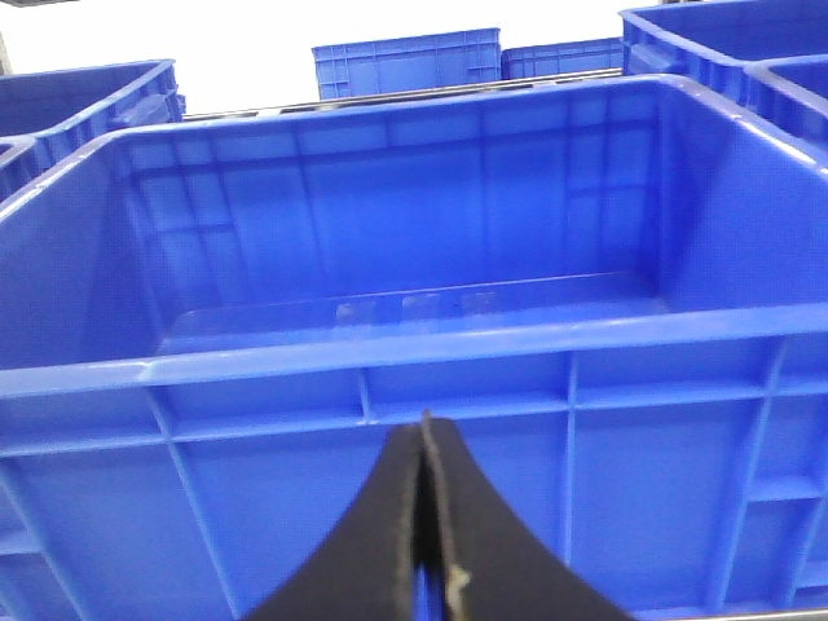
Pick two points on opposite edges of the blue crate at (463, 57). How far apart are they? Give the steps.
Actual size ≈ 39.0 cm
Opposite edges: (317, 73), (500, 54)
Size in pixels = √((500 − 317)² + (73 − 54)²) = 184 px
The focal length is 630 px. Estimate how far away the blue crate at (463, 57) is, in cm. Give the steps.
Depth = focal length × actual size / size in pixels = 630 × 39.0 / 184 = 133.5 cm
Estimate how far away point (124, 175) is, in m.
0.47
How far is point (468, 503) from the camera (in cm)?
8.4
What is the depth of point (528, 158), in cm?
47.6
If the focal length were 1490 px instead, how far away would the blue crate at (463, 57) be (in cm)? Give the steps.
Depth = focal length × actual size / size in pixels = 1490 × 39.0 / 184 = 315.8 cm
